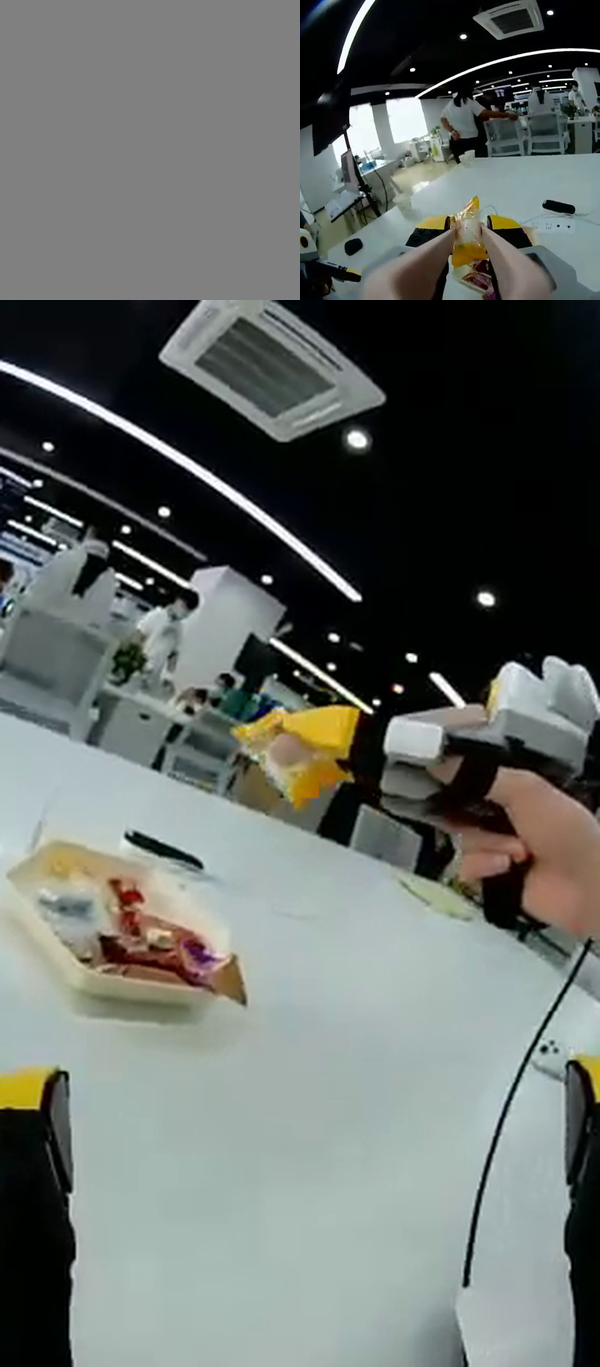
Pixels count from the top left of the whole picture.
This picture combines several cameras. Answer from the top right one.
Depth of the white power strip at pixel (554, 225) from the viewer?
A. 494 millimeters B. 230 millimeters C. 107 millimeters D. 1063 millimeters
B
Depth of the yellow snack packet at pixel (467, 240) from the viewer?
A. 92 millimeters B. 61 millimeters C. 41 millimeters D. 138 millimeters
A
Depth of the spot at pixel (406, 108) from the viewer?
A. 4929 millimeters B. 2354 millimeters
A
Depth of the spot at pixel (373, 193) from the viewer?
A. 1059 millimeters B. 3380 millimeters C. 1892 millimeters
C
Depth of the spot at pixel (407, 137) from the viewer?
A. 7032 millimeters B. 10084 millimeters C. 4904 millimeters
C
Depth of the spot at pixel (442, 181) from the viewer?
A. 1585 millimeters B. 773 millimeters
B
